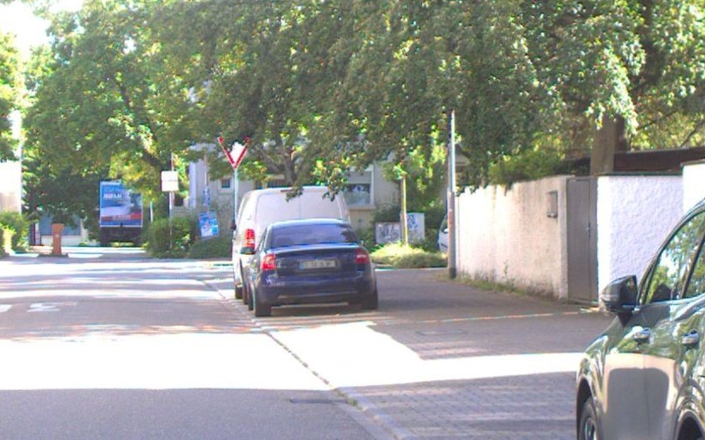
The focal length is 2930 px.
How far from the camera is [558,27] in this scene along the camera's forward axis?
132 ft

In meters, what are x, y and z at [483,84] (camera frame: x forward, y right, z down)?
(38.81, 1.72, -1.79)

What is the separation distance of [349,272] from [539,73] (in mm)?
4668

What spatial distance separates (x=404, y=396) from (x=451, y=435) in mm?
4240

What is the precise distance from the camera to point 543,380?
84.7ft

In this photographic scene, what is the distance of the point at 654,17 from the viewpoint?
127 feet

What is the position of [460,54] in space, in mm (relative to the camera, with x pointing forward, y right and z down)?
(37544, 1370, -2107)

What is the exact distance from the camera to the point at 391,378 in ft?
88.2

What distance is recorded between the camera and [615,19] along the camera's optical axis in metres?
44.0

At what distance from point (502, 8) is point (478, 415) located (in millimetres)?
16961

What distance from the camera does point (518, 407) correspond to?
2298 centimetres

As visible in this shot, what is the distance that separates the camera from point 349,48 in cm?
4212

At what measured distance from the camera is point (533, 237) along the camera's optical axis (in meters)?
48.6

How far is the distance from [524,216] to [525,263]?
2.67 ft

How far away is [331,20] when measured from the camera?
40766 mm

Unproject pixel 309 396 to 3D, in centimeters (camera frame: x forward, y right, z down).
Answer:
(2498, -36, 149)

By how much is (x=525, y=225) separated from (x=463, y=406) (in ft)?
87.4
